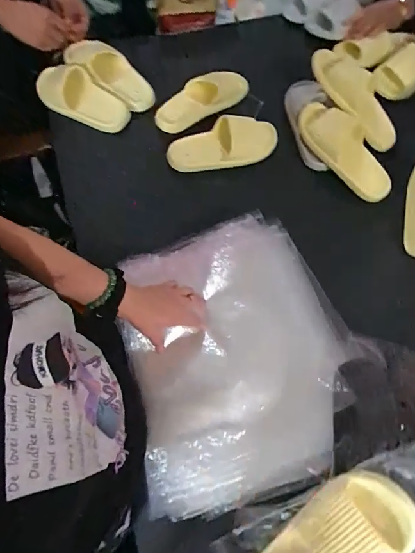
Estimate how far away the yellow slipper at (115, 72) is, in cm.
91.4
